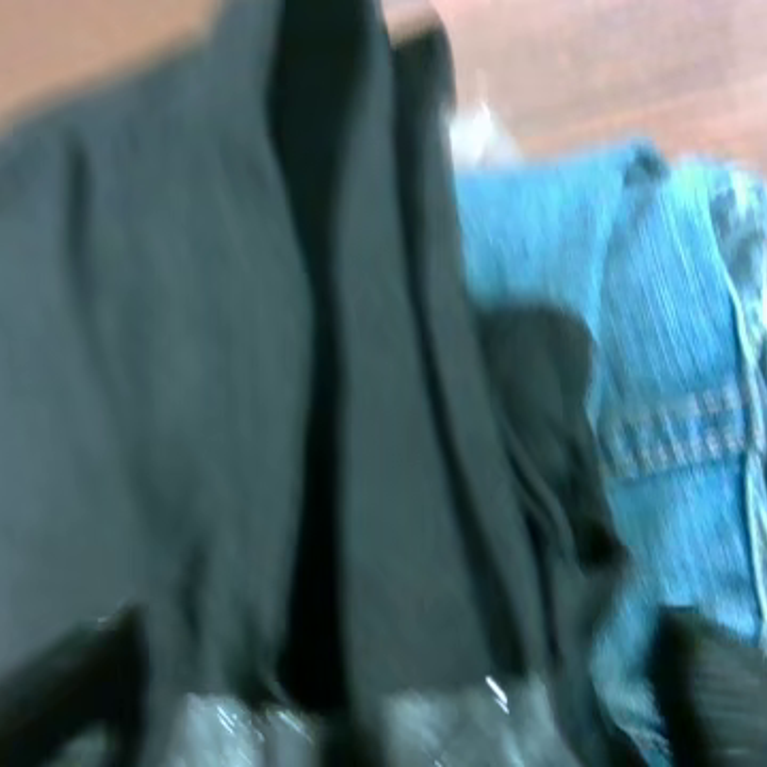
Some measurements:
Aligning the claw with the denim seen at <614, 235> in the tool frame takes 4.0 cm right and 4.0 cm up.
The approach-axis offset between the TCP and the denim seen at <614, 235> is 6.7 cm.
